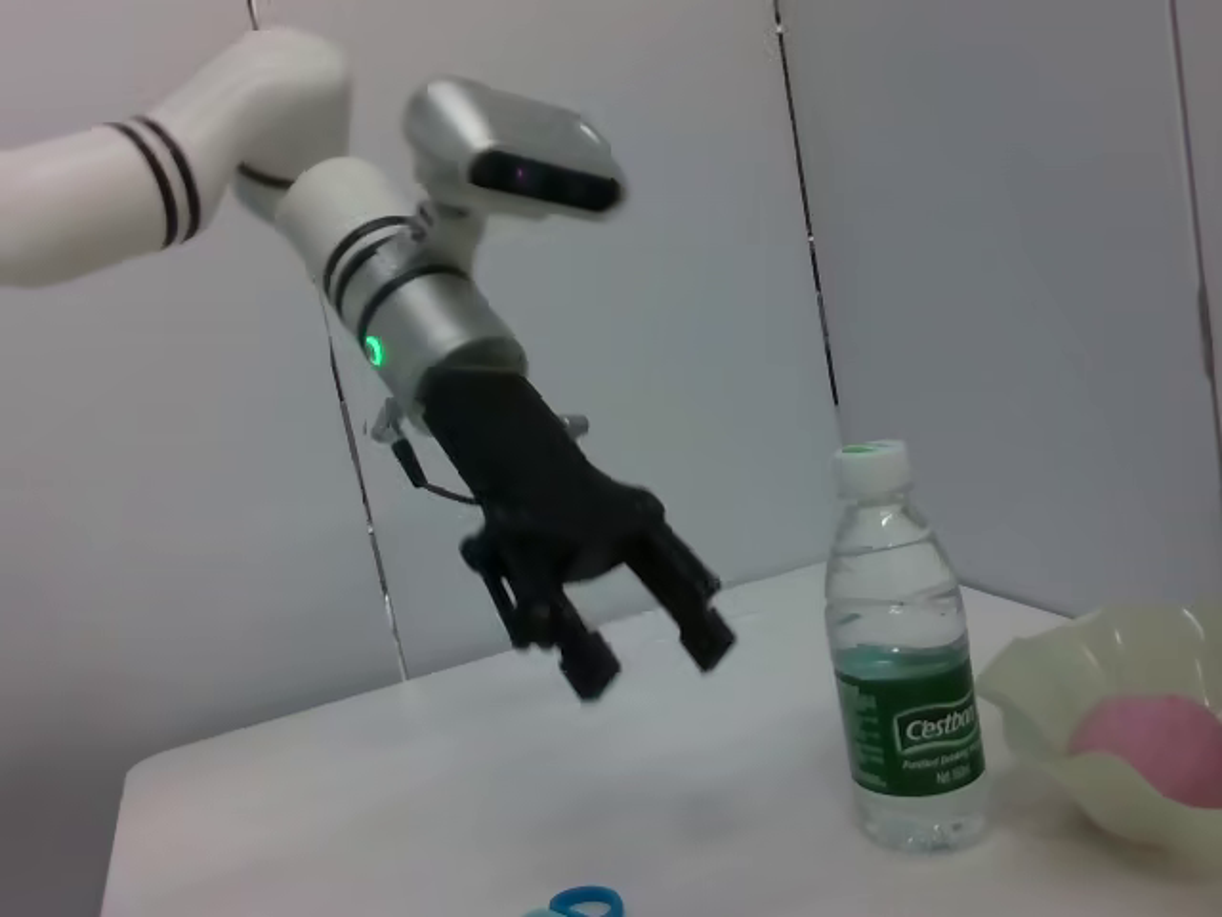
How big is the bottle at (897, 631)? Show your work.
Physical span ≈ 17.8 cm
Edge pixels: (873, 444), (926, 851)
Apparent span = √((926 − 873)² + (851 − 444)²) = 410 px
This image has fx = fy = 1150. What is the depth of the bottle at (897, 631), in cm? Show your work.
Distance from the camera = focal length × physical span / apparent span = 1150 × 17.8 / 410 = 49.9 cm
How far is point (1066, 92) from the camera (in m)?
0.666
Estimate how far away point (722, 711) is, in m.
0.723
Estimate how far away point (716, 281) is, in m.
0.956
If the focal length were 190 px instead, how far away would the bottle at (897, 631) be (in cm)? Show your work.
Distance from the camera = focal length × physical span / apparent span = 190 × 17.8 / 410 = 8.2 cm
